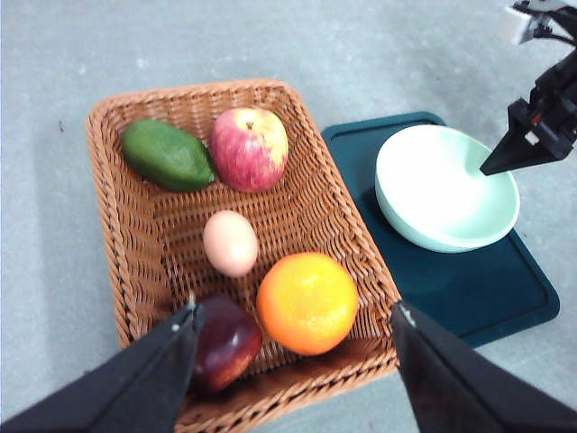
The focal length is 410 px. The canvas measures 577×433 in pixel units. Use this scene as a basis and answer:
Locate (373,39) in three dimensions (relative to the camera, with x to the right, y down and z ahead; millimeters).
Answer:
(104, -250, 583)

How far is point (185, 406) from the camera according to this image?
10.83 inches

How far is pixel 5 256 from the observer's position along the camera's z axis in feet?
1.135

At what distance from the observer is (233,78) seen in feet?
1.631

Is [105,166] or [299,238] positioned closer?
[105,166]

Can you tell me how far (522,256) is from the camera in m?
0.427

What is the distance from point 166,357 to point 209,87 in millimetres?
344

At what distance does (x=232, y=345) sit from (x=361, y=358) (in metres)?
0.093

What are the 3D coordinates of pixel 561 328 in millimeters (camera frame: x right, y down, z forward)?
(250, 108, 394)

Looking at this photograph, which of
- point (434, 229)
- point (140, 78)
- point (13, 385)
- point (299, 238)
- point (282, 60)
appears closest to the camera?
point (13, 385)

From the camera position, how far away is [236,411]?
0.254 meters

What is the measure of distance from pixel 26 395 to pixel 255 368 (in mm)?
166

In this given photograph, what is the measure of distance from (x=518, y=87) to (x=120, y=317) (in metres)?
0.579

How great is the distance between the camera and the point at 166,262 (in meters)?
0.353

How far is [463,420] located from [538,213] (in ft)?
1.496

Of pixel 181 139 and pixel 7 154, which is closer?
pixel 181 139

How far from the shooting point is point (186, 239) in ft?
1.205

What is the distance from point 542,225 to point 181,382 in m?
0.464

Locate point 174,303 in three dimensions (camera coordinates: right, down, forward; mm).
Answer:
(-103, 72, 338)

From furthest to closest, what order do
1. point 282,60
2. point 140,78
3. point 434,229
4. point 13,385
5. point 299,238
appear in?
point 282,60 > point 140,78 > point 434,229 > point 299,238 > point 13,385

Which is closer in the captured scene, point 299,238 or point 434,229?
point 299,238

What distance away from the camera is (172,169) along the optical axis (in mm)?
353

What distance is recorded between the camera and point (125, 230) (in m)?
0.317
